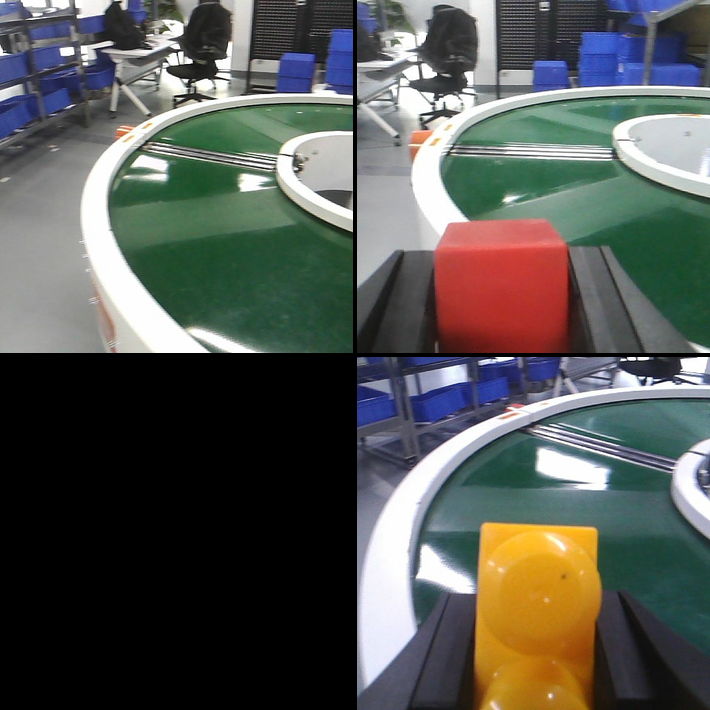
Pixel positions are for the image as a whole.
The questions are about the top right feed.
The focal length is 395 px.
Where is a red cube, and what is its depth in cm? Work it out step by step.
Position in the image: (500, 295)
Edge pixels: (436, 300), (569, 296)
Size in the image = √((569 − 436)² + (300 − 296)²) = 133 px
Actual size ≈ 3.5 cm
Depth = focal length × actual size ÷ size in the image = 395 × 3.5 ÷ 133 = 10.4 cm
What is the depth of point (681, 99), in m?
1.793
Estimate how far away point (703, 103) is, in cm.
170.6
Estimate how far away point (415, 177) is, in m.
0.891
